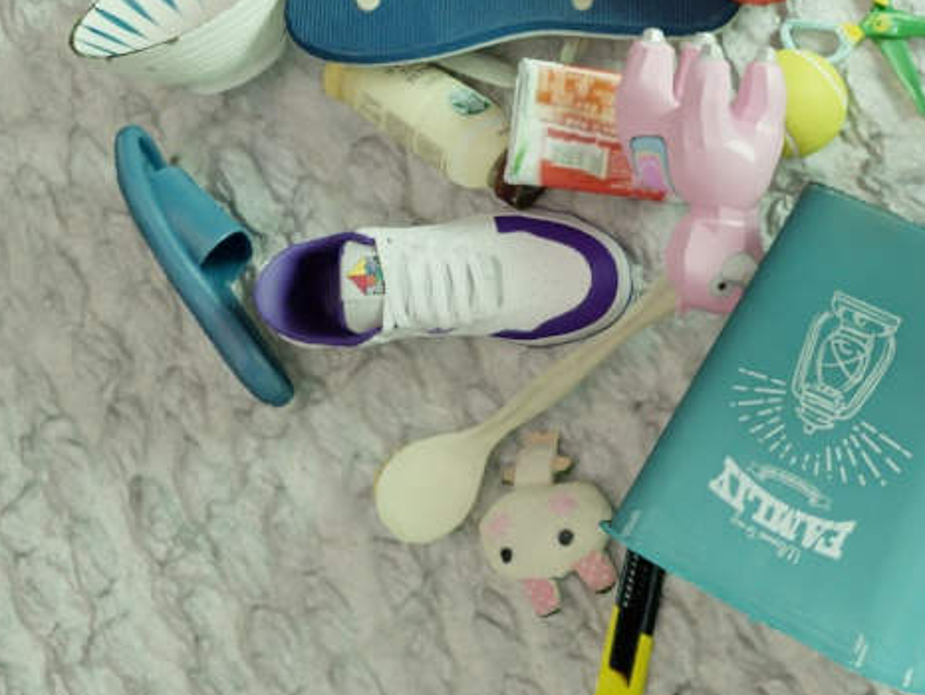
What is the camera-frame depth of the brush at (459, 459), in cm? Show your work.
Edge pixels: (403, 540), (666, 277)
Real size parallel to the image plane ~ 22.9 cm
Size in the image = sqrt((666 - 403)**2 + (540 - 277)**2) = 372 px
Focal length ~ 1820 px
Depth = focal length * real size / size in the image = 1820 * 22.9 / 372 = 112.0 cm
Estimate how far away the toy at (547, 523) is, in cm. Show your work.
Edge pixels: (547, 431), (547, 616)
Real size parallel to the image plane ~ 11.5 cm
Size in the image = 616 - 431 = 185 px
Depth = focal length * real size / size in the image = 1820 * 11.5 / 185 = 113.1 cm
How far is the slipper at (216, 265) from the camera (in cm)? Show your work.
Edge pixels: (120, 130), (295, 392)
Real size parallel to the image plane ~ 20.9 cm
Size in the image = sqrt((295 - 120)**2 + (392 - 130)**2) = 315 px
Depth = focal length * real size / size in the image = 1820 * 20.9 / 315 = 120.8 cm
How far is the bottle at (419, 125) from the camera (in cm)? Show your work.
Edge pixels: (328, 63), (535, 200)
Real size parallel to the image plane ~ 16.0 cm
Size in the image = sqrt((535 - 328)**2 + (200 - 63)**2) = 248 px
Depth = focal length * real size / size in the image = 1820 * 16.0 / 248 = 117.4 cm
